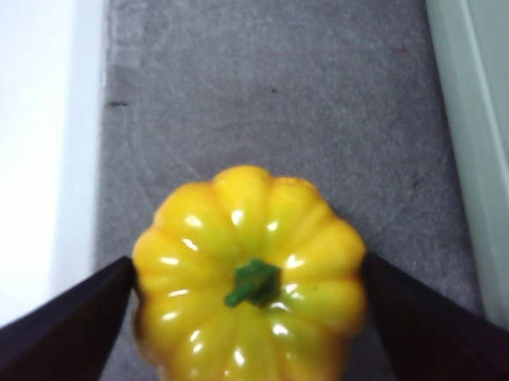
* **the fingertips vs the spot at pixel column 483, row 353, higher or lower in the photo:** higher
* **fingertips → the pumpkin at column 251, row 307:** 1.9 cm
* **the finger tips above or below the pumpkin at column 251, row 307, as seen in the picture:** above
